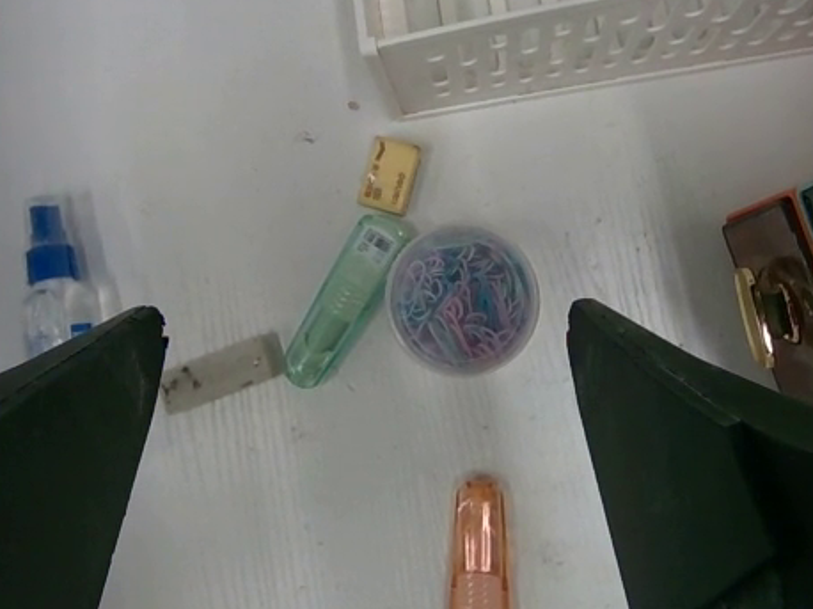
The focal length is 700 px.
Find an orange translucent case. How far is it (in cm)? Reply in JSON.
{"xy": [474, 565], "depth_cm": 29.4}
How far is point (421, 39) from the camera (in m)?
0.250
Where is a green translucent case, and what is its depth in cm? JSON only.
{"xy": [345, 302], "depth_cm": 31.4}
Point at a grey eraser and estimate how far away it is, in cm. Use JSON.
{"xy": [222, 371], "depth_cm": 32.1}
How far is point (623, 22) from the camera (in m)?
0.259
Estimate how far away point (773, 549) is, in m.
0.071
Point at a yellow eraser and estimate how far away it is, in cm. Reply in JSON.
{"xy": [389, 173], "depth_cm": 31.9}
